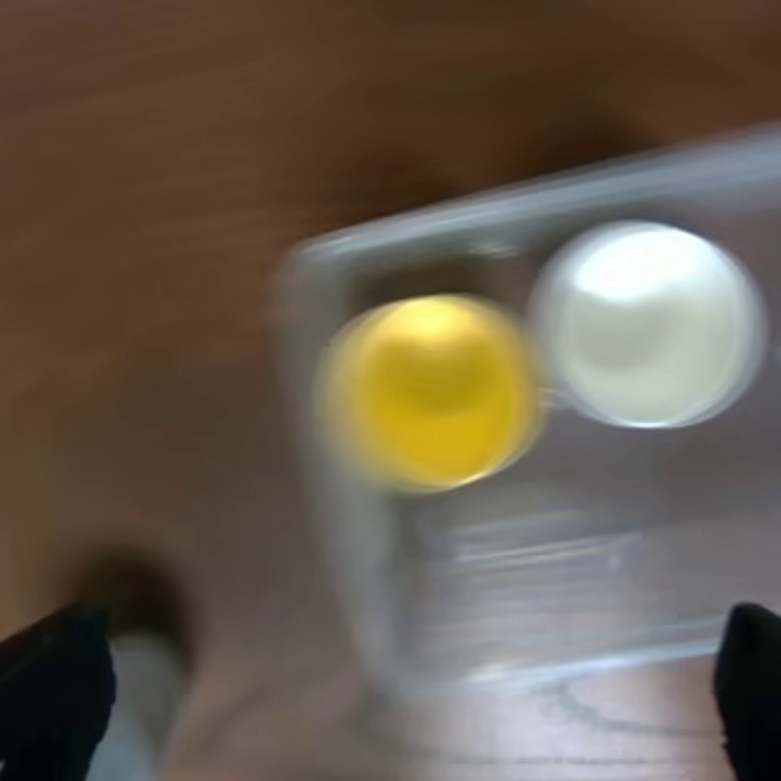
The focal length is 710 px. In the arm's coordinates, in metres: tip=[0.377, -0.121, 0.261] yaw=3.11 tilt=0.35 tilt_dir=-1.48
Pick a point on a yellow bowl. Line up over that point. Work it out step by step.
Yellow bowl: pixel (430, 393)
Spot straight below the gripper: (423, 426)
Error right in the image: about 0.003 m
Error up in the image: about 0.013 m
Image right, in the arm's axes = (cos(yaw), sin(yaw)) = (cos(3.11), sin(3.11)) = (-1.000, 0.032)
Image up, in the arm's axes = (-sin(yaw), cos(yaw)) = (-0.032, -1.000)
Move = error right * image right + error up * image up = 0.003 * (-1.000, 0.032) + 0.013 * (-0.032, -1.000) = (-0.003, -0.013) m
New position = tip + move = (0.377, -0.121) + (-0.003, -0.013) = (0.374, -0.134) m
Distance to move = sqrt((-0.003)^2 + (-0.013)^2) = 0.013 m
Lined up already (within 0.02 m)? 0.013 < 0.02, so yes
